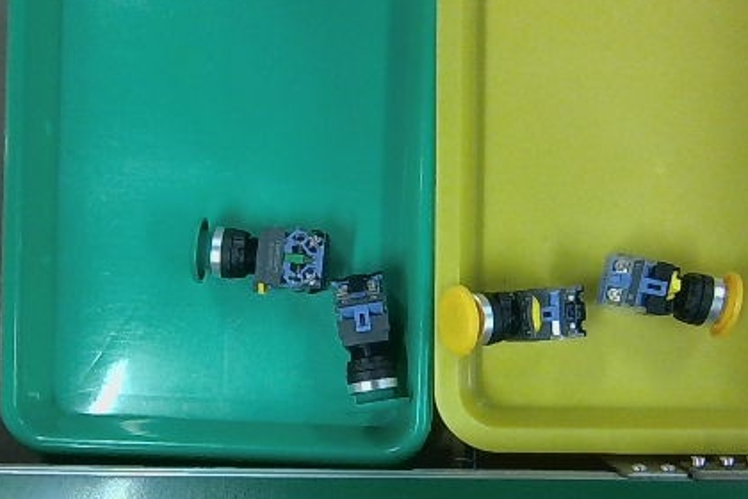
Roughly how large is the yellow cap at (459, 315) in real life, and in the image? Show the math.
True size ≈ 3.8 cm
Edges: (459, 286), (459, 355)
Size in pixels = 355 - 286 = 69 px
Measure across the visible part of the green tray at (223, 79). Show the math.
True size ≈ 24.7 cm
Edges: (6, 192), (431, 198)
Size in pixels = √((431 - 6)² + (198 - 192)²) = 425 px
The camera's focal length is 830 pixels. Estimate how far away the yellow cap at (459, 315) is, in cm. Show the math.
Depth = focal length × true size / size in pixels = 830 × 3.8 / 69 = 45.7 cm
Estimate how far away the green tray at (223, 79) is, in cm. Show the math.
Depth = focal length × true size / size in pixels = 830 × 24.7 / 425 = 48.2 cm
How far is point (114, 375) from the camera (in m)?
0.505
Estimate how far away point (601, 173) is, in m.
0.490
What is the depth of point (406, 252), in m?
0.489
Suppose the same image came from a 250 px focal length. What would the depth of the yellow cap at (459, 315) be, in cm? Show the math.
Depth = focal length × true size / size in pixels = 250 × 3.8 / 69 = 13.8 cm
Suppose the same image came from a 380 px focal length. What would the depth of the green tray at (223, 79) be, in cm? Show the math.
Depth = focal length × true size / size in pixels = 380 × 24.7 / 425 = 22.1 cm
